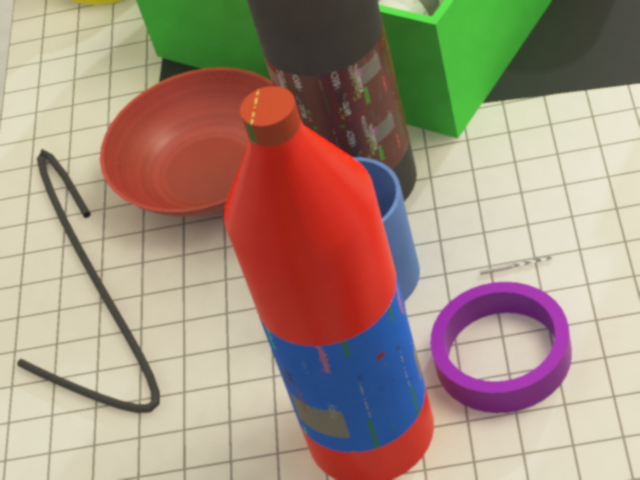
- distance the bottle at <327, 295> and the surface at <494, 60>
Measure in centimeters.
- 42 centimeters
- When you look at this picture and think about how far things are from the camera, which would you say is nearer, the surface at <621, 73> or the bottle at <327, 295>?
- The bottle at <327, 295>
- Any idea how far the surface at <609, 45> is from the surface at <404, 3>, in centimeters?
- 17 centimeters
